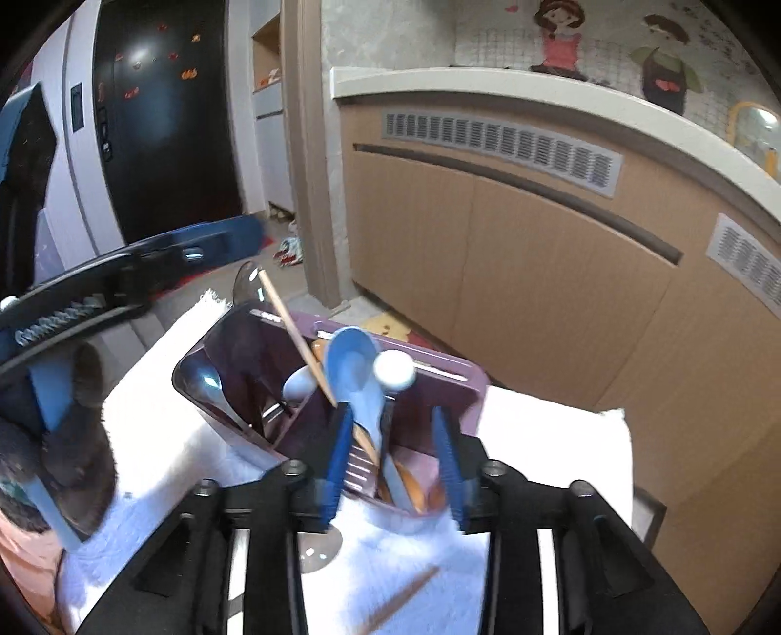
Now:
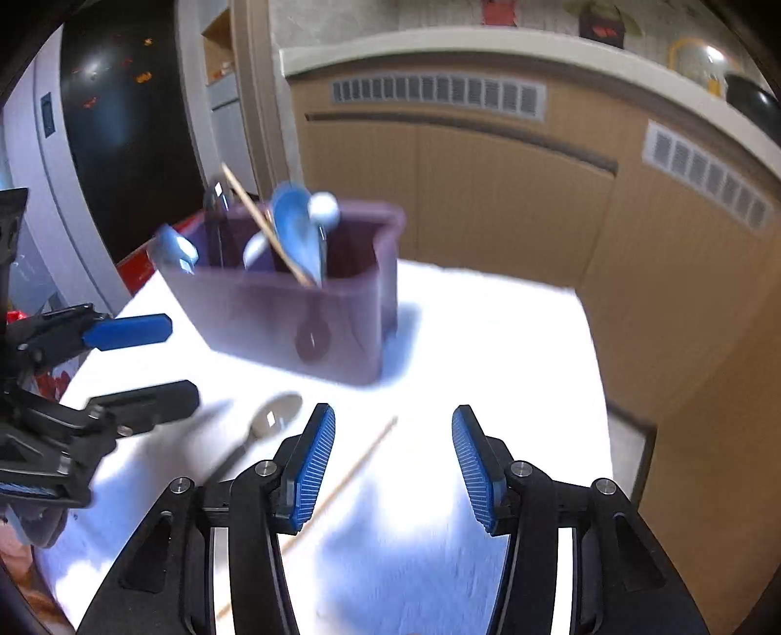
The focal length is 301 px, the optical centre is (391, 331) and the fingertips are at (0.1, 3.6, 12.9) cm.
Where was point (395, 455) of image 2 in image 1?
[430, 606]
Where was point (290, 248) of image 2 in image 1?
[345, 400]
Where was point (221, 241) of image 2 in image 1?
[257, 350]
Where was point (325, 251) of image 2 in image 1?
[390, 415]
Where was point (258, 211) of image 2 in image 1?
[304, 337]
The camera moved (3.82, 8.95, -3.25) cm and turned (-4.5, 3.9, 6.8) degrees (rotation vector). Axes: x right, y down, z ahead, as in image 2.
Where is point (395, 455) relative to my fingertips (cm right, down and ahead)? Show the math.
Same point in image 1: (430, 606)
Lens distortion: too large to triangulate
Estimated depth ≈ 19.8 cm
Right of the camera ≈ 0.3 cm
Down from the camera ≈ 8.7 cm
From the fingertips = (right, down, depth) − fingertips = (0.3, 8.7, 19.8) − (0.1, 3.6, 12.9) = (0.2, 5.1, 6.9) cm
Would the fingertips close on that exact spot? no
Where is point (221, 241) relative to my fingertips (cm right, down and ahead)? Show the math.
Same point in image 1: (257, 350)
Lens distortion: too large to triangulate
Estimated depth ≈ 23.2 cm
Right of the camera ≈ -15.3 cm
Down from the camera ≈ -8.1 cm
From the fingertips = (right, down, depth) − fingertips = (-15.3, -8.1, 23.2) − (0.1, 3.6, 12.9) = (-15.4, -11.7, 10.3) cm
Would the fingertips close on that exact spot? no
